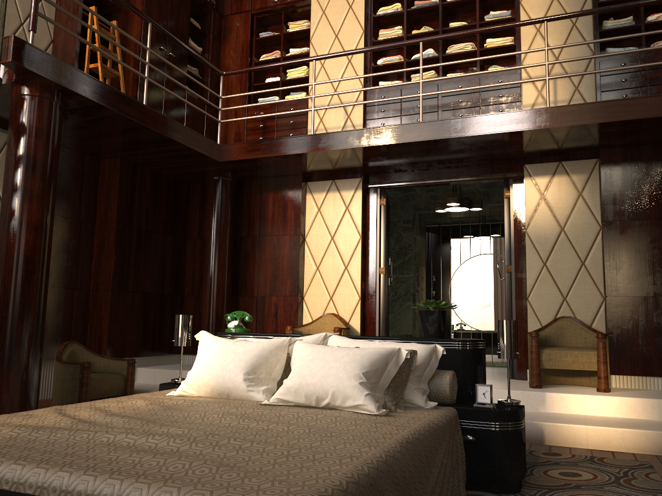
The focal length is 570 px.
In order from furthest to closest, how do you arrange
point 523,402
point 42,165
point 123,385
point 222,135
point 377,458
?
1. point 222,135
2. point 123,385
3. point 523,402
4. point 42,165
5. point 377,458

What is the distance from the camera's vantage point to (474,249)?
22.9ft

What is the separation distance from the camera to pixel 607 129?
427 centimetres

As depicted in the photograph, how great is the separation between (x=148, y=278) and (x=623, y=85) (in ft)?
15.2

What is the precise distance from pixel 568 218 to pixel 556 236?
7.0 inches

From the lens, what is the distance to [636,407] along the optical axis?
12.5 ft

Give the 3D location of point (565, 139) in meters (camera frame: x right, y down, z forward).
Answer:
(1.85, -0.85, 4.52)

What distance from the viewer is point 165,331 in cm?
579

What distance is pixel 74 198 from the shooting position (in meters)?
5.07

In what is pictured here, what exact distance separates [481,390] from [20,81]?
331 cm

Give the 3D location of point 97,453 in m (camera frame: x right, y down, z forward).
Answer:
(-0.61, 0.54, 1.49)

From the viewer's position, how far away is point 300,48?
6249 millimetres

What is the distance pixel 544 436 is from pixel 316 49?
429cm

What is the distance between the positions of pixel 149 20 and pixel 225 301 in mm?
2567

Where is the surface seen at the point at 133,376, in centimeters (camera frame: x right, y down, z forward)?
(-154, 100, 448)

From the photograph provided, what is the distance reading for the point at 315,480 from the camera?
127 cm

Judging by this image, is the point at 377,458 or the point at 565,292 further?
the point at 565,292

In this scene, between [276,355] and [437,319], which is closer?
[276,355]

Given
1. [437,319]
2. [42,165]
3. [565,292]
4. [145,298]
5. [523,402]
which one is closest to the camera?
[437,319]

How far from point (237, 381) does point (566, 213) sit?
349cm

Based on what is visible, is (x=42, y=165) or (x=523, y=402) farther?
(x=523, y=402)

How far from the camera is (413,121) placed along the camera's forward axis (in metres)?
5.53

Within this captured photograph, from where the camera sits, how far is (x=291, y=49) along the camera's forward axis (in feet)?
20.6
